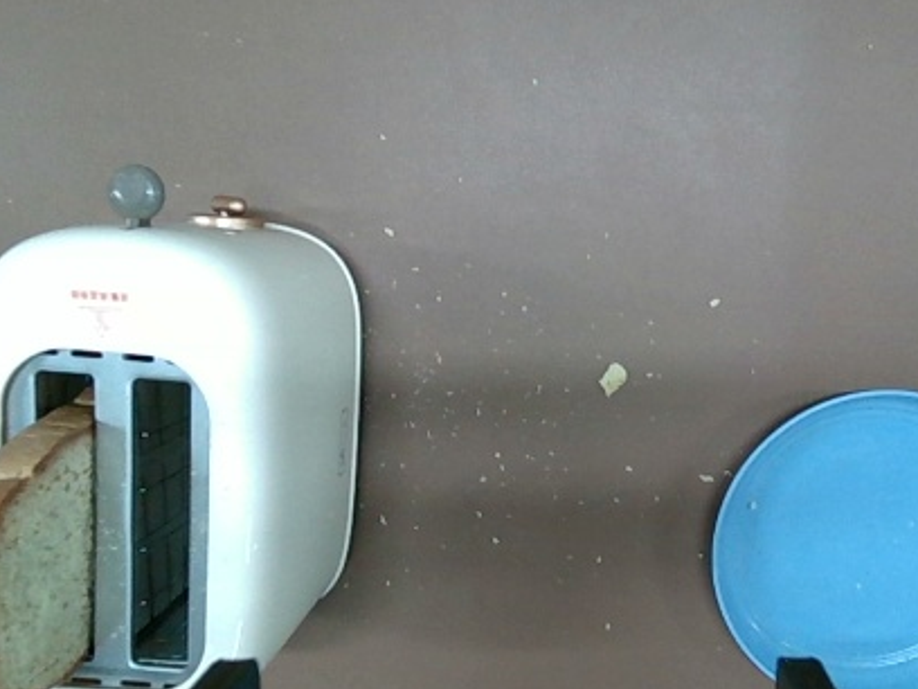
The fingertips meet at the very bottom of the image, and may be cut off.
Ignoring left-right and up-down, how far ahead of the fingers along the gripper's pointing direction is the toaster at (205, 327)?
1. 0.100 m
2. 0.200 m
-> 2.
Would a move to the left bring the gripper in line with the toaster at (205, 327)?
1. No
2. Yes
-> 2.
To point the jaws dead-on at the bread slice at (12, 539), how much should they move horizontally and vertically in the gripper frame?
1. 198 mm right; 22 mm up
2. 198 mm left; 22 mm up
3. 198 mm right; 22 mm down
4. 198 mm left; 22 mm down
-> 4.
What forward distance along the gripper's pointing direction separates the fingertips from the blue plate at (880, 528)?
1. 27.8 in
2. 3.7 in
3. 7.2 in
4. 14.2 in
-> 4.
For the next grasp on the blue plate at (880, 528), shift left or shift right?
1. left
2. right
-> 2.
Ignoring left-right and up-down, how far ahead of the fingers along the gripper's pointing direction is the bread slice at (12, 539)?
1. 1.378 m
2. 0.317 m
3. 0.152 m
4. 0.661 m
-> 3.
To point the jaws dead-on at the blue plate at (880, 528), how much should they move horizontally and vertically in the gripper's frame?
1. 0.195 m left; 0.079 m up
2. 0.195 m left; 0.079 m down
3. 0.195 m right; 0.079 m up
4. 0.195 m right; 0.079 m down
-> 4.
